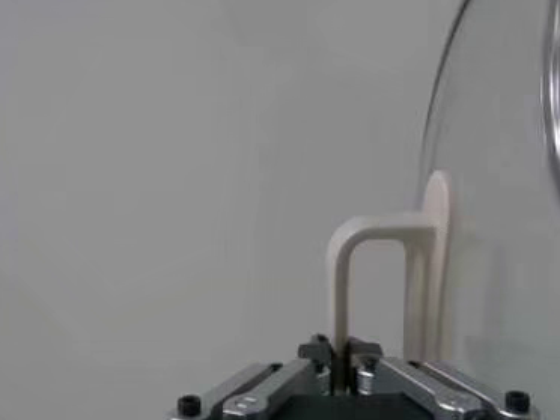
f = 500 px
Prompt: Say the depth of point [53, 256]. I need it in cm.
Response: 60.3

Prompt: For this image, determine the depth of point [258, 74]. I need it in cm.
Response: 54.2

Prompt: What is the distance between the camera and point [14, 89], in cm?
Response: 58.3

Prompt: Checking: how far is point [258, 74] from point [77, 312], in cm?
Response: 35.5

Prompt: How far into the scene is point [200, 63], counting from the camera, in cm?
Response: 55.1

